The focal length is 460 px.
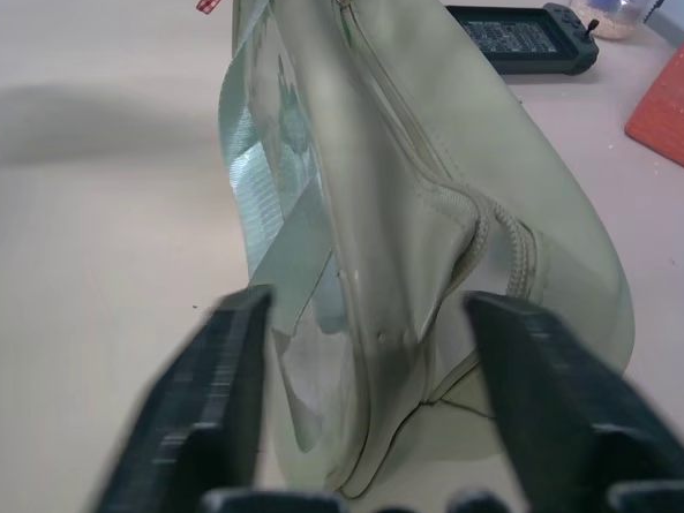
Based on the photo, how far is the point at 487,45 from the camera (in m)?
0.440

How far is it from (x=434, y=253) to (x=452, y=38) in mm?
97

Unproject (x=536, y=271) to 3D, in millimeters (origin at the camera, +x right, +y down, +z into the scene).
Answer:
(46, 4, 108)

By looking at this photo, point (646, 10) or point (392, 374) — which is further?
point (646, 10)

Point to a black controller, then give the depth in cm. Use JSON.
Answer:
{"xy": [525, 36], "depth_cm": 46.2}

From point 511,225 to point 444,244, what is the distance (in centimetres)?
1.8

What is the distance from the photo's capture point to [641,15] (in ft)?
1.772

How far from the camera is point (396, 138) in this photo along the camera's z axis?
0.454 feet

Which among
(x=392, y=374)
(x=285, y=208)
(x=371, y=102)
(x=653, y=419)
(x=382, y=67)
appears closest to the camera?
(x=653, y=419)

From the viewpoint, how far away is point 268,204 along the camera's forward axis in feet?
0.743

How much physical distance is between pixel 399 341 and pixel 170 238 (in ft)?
0.725

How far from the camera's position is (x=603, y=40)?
0.548 meters

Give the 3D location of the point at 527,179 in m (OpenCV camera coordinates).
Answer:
(0.052, -0.022, 0.129)

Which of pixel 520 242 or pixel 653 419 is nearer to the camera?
pixel 653 419

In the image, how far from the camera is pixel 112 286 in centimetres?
25.2

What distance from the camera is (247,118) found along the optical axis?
0.790 ft

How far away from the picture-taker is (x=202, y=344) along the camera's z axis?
75 millimetres

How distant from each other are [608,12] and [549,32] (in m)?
0.133
